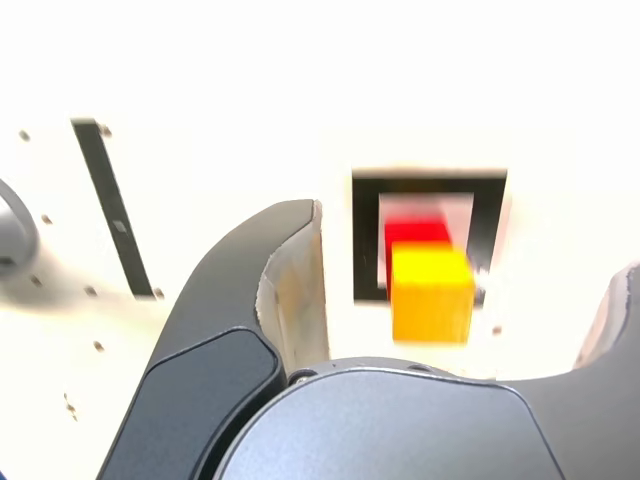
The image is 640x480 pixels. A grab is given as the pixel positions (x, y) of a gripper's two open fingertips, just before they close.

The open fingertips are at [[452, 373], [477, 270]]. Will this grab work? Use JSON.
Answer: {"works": false, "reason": "finger_hits_object"}

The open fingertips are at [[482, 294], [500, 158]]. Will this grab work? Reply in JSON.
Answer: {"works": false, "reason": "slips"}

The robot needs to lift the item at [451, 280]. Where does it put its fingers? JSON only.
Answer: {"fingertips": [[371, 286], [480, 287]]}

